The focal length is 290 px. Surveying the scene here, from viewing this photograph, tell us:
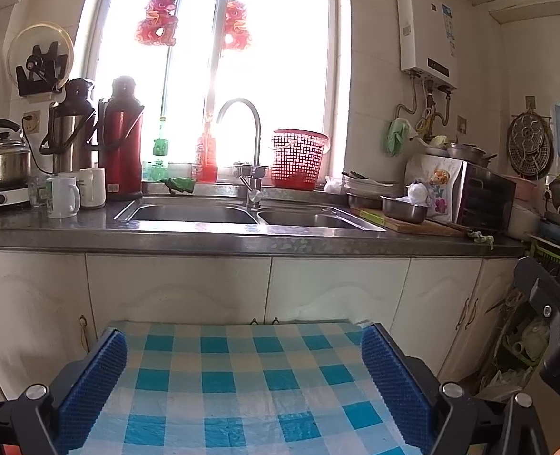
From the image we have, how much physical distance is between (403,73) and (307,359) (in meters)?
1.318

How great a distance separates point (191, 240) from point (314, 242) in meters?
0.259

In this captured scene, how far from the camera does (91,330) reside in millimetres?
539

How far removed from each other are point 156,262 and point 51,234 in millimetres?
235

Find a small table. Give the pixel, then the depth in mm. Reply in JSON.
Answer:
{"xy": [239, 436], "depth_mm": 327}

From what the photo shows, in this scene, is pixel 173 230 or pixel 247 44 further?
pixel 247 44

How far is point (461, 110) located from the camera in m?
1.337

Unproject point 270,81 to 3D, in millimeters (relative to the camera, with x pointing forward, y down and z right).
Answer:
(1168, -641, -28)

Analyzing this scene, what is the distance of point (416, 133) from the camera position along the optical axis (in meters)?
1.149

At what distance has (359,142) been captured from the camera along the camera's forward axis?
47.36 inches

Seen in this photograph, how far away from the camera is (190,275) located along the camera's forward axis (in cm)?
58.5

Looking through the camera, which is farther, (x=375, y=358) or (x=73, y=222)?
(x=73, y=222)

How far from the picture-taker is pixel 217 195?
107.7cm

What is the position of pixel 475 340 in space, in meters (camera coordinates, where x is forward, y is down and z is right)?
(1.015, 0.469, 0.889)

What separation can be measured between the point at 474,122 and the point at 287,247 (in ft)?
5.084

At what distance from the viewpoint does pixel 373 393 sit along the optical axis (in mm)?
445

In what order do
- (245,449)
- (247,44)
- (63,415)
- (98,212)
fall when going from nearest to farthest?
(63,415), (245,449), (98,212), (247,44)

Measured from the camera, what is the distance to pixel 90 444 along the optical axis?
24.1 cm
